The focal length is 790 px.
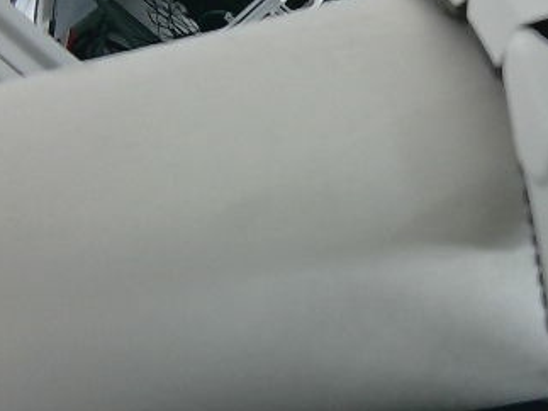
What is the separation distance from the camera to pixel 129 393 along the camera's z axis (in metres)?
0.11

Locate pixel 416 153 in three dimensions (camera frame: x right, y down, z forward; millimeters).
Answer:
(19, -7, 104)

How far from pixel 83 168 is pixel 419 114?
0.153ft

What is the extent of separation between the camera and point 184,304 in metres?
0.11

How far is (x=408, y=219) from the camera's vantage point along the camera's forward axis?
0.341 feet

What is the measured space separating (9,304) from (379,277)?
5.0 cm

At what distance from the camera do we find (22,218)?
0.11 m

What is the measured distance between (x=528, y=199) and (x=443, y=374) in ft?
0.10

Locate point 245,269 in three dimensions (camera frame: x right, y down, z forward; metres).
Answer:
(-0.004, 0.008, 0.106)

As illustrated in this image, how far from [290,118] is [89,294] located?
36 mm

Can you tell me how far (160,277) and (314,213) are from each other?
2.2 cm

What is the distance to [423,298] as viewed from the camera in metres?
0.11

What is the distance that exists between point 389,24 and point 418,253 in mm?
34

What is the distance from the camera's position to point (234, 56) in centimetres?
11.5

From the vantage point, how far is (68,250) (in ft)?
0.36

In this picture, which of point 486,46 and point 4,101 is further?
point 4,101

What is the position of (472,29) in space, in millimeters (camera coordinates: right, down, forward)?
(28, -25, 109)

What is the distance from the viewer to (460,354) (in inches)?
4.34

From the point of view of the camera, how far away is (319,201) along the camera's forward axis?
10.5 cm
